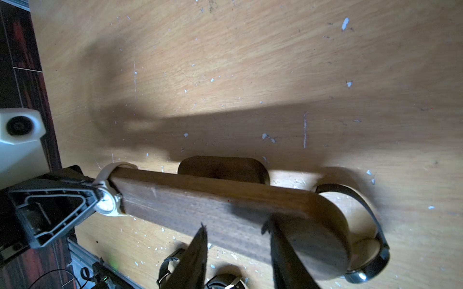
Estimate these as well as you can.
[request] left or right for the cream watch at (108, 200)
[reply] left
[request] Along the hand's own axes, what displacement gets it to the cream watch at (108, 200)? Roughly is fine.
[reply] 134 millimetres left / 38 millimetres down / 64 millimetres forward
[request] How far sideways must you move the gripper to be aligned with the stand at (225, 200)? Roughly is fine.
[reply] 6 millimetres left
